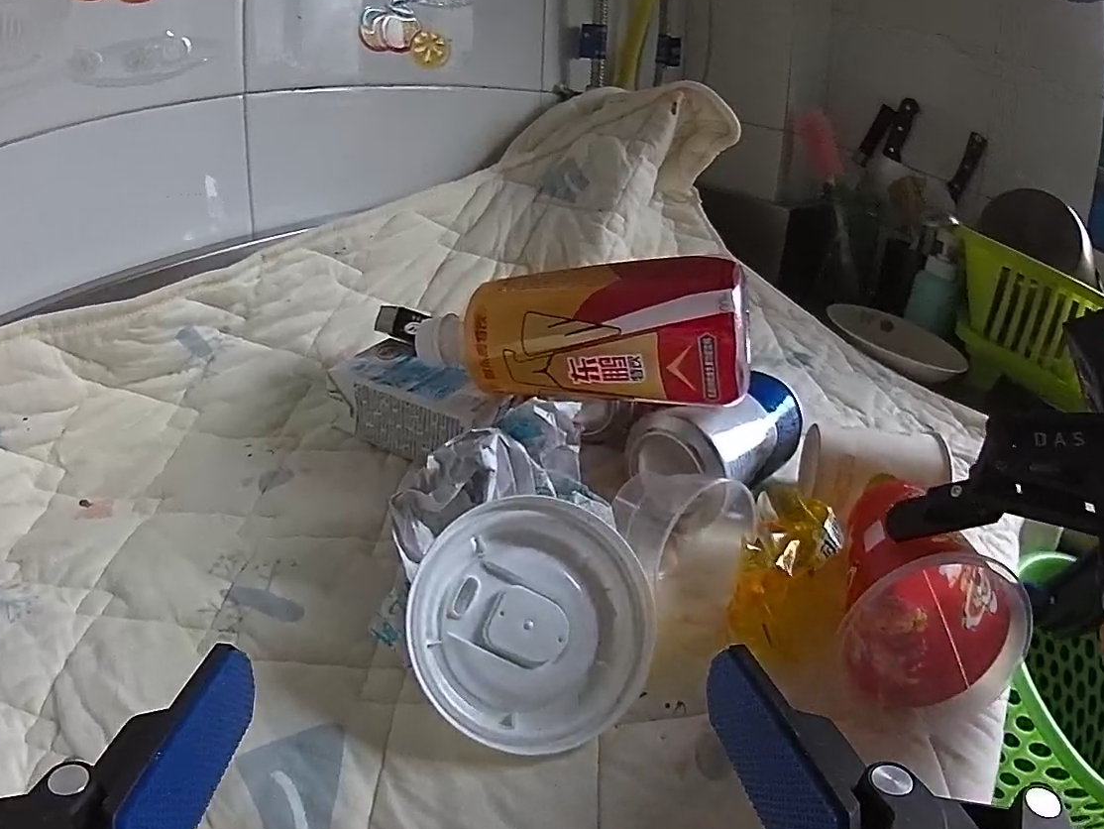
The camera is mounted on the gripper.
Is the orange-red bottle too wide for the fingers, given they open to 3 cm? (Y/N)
Y
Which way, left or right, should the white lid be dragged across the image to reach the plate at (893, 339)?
right
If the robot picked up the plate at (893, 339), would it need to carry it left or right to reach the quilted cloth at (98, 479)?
left
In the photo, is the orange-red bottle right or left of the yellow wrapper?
left
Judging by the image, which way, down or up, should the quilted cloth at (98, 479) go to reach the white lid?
down
